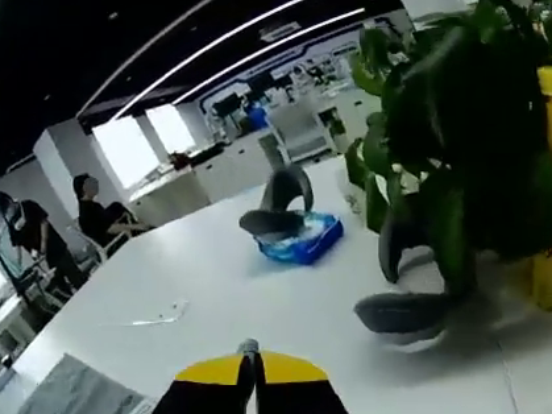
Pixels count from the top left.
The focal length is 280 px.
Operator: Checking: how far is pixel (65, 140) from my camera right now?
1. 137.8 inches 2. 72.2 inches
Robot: 1. 137.8 inches
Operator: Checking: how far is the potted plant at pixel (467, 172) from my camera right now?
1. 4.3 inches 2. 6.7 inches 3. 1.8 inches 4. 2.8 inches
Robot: 2. 6.7 inches
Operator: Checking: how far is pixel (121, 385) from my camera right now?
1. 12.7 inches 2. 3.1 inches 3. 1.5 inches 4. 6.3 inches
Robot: 1. 12.7 inches
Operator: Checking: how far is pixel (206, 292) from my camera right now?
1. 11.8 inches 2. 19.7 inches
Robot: 2. 19.7 inches
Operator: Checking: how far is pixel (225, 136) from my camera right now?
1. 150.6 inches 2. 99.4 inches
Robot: 1. 150.6 inches
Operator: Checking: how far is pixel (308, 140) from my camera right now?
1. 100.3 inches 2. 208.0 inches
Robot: 1. 100.3 inches
